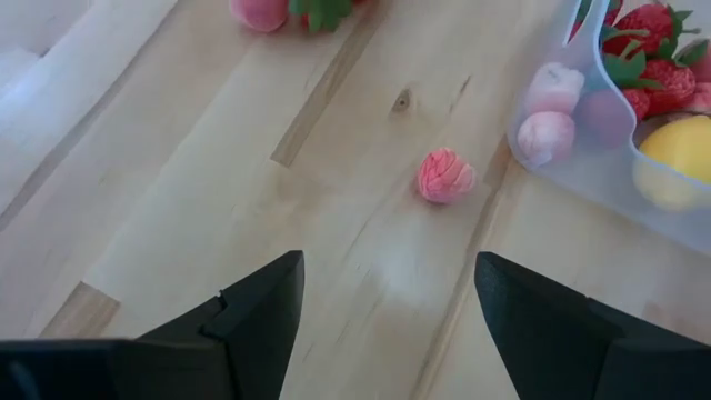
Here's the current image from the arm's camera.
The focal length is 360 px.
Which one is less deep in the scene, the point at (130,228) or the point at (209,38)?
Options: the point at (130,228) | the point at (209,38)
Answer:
the point at (130,228)
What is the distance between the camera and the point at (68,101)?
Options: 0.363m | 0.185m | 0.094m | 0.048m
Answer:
0.185m
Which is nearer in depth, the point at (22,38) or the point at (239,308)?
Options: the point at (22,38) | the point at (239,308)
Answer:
the point at (239,308)
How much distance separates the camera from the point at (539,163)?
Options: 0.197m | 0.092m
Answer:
0.197m
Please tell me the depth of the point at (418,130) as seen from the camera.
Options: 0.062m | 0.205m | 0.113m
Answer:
0.205m
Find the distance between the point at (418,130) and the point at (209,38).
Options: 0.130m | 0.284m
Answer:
0.130m
